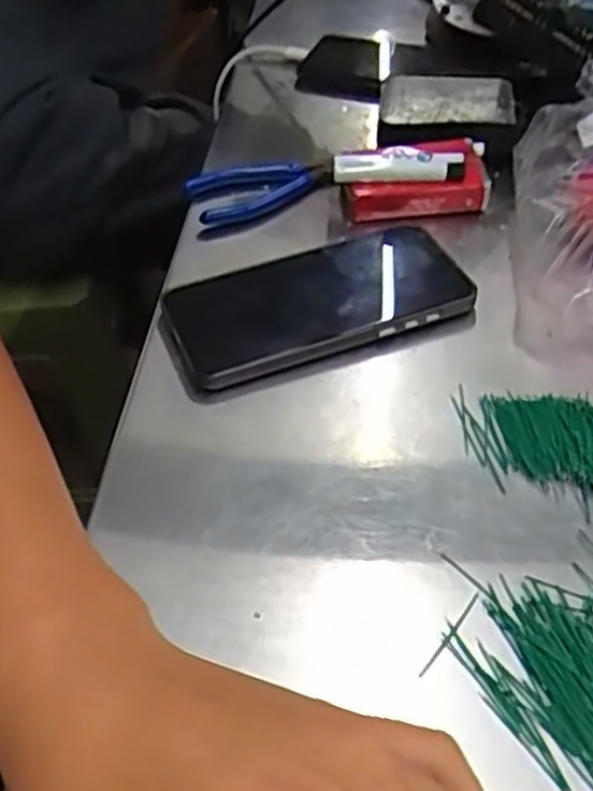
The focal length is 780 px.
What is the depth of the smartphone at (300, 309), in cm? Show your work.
Edge pixels: (174, 348), (456, 262)
Real size across the line of sight: about 16.5 cm
Apparent size = sqrt((456 - 174)^2 + (348 - 262)^2) = 295 px
Depth = focal length * real size / apparent size = 780 * 16.5 / 295 = 43.6 cm
